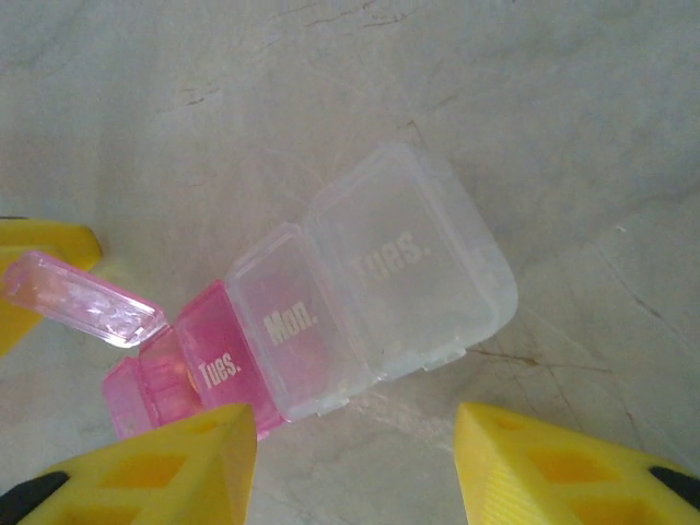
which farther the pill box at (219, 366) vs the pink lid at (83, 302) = pink lid
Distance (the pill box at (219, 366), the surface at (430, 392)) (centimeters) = 5.4
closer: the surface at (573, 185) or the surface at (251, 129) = surface at (573, 185)
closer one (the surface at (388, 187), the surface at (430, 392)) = surface at (388, 187)
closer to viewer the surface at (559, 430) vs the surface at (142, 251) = surface at (559, 430)
